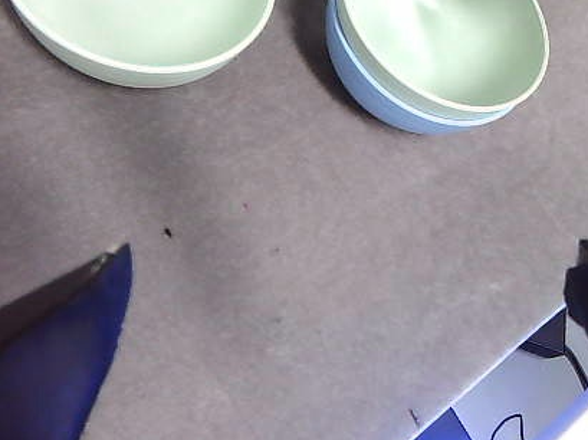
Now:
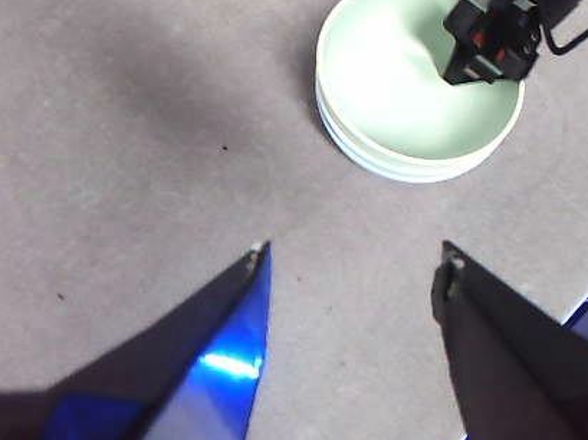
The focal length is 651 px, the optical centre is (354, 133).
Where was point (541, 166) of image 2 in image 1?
[525, 167]
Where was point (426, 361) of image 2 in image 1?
[376, 342]
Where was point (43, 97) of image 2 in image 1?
out of view
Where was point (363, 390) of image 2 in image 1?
[295, 359]
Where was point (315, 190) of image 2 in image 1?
[286, 113]
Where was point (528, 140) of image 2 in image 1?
[516, 138]
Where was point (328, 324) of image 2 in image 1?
[269, 268]
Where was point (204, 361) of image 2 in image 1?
on the gripper
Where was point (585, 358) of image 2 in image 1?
on the gripper
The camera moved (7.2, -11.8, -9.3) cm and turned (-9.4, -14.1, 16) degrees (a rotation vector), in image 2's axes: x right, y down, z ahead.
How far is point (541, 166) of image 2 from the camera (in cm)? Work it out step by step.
Match in image 1: (525, 167)
Lens distortion: small
With the camera's turn undone = (525, 167) rotated by (9.4, 14.1, -16) degrees = (701, -20)
Shift in y = -20 - 166 = -186 px
Pixels from centre = -20 - 133 = -153 px
Depth = (focal length × move down - pixels from centre × move ahead) / shift = (651 × (-11.8) - (-153) × (-9.3)) / (-186) = (-7681.8 - 1422.9) / (-186) = -9104.7 / (-186) = 49.0 cm
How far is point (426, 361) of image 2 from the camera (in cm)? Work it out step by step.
Match in image 1: (376, 342)
Lens distortion: small
With the camera's turn undone = (376, 342) rotated by (9.4, 14.1, -16) degrees = (579, 200)
Shift in y = 200 - 361 = -161 px
Pixels from centre = 200 - 133 = 67 px
Depth = (focal length × move down - pixels from centre × move ahead) / shift = (651 × (-11.8) - 67 × (-9.3)) / (-161) = (-7681.8 - (-623.1)) / (-161) = -7058.7 / (-161) = 43.8 cm
